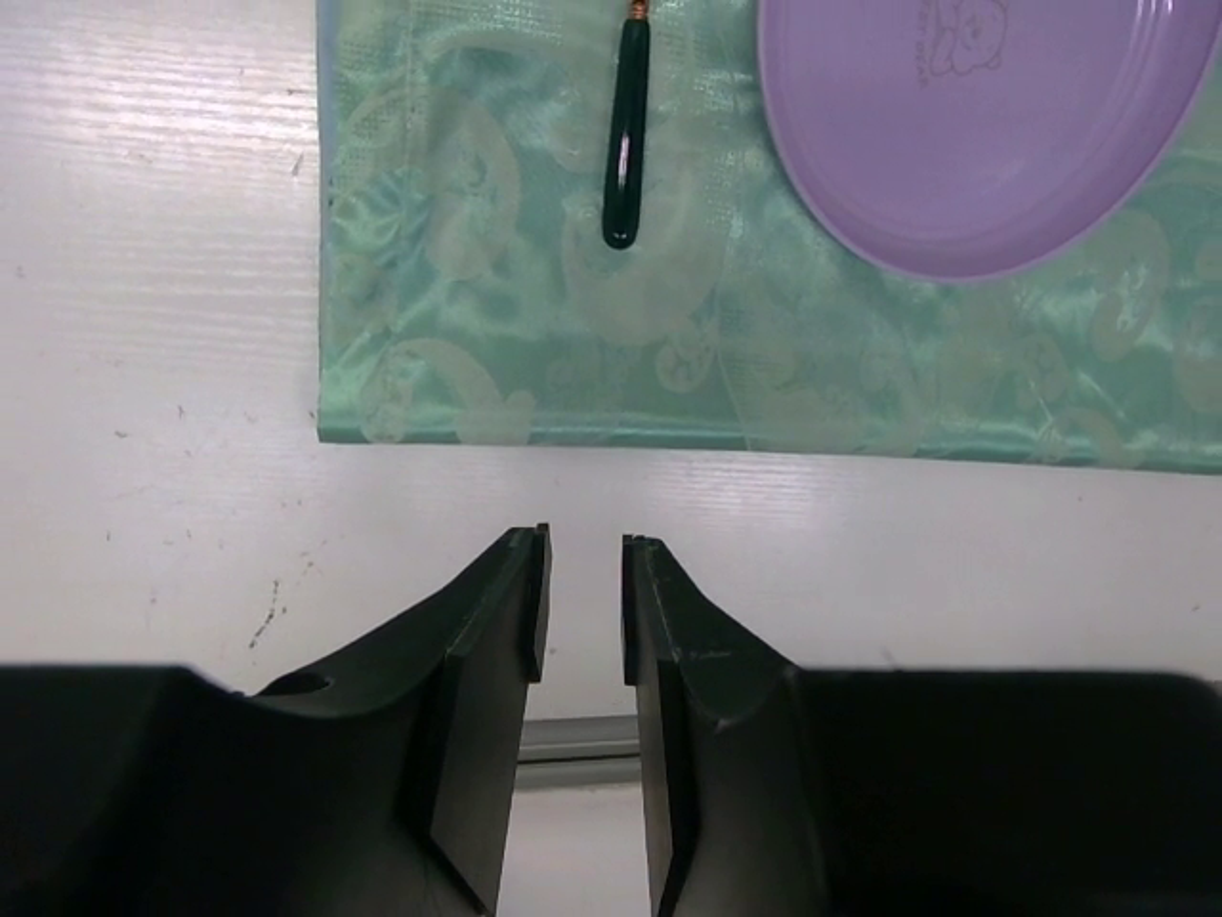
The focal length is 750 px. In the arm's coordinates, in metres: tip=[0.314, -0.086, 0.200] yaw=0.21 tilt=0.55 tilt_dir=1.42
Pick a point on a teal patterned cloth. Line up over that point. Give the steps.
Teal patterned cloth: pixel (485, 319)
Where the gripper would land: (508, 349)
Error right in the image: about -0.008 m
Error up in the image: about 0.013 m
Image right, in the arm's axes = (cos(yaw), sin(yaw)) = (cos(0.21), sin(0.21)) = (0.978, 0.208)
Image up, in the arm's axes = (-sin(yaw), cos(yaw)) = (-0.208, 0.978)
Move = error right * image right + error up * image up = -0.008 * (0.978, 0.208) + 0.013 * (-0.208, 0.978) = (-0.011, 0.011) m
Goal = tip + move = (0.314, -0.086) + (-0.011, 0.011) = (0.303, -0.075) m
Length of the move = sqrt((-0.011)^2 + 0.011^2) = 0.016 m
Lined up already (within 0.02 m)? 0.016 < 0.02, so yes
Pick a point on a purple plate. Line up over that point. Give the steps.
Purple plate: pixel (957, 134)
Where the gripper would land: (508, 349)
Error right in the image: about 0.194 m
Error up in the image: about 0.088 m
Image right, in the arm's axes = (cos(yaw), sin(yaw)) = (cos(0.21), sin(0.21)) = (0.978, 0.208)
Image up, in the arm's axes = (-sin(yaw), cos(yaw)) = (-0.208, 0.978)
Move = error right * image right + error up * image up = 0.194 * (0.978, 0.208) + 0.088 * (-0.208, 0.978) = (0.171, 0.126) m
Goal = tip + move = (0.314, -0.086) + (0.171, 0.126) = (0.485, 0.040) m
Length of the move = sqrt(0.171^2 + 0.126^2) = 0.212 m
Lined up already (within 0.02 m)? 0.212 >= 0.02, so no
